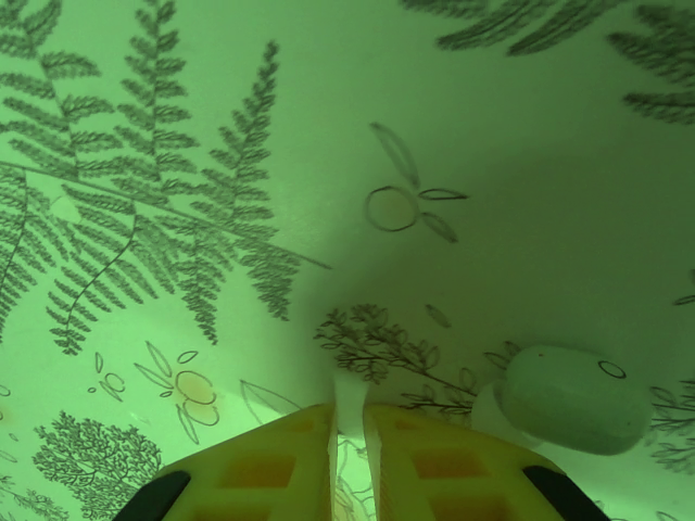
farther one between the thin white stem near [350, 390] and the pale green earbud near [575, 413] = The thin white stem
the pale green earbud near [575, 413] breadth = 16 millimetres
